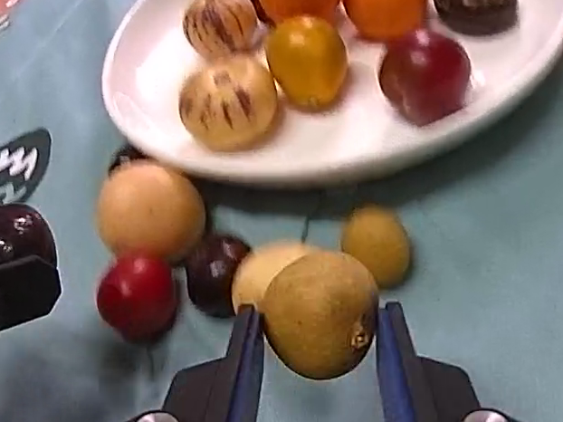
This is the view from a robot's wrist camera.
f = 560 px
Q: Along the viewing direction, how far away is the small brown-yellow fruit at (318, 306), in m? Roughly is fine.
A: Roughly 0.11 m from the viewpoint.
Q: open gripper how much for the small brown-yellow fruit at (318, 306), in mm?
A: Roughly 24 mm.
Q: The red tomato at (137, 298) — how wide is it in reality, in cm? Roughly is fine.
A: 3 cm, roughly.
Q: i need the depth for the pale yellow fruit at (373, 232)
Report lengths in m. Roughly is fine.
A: 0.20 m or so.
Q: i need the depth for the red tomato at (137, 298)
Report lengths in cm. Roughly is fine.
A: 20 cm, roughly.
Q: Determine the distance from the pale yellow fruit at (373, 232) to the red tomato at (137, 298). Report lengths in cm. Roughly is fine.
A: 9 cm or so.
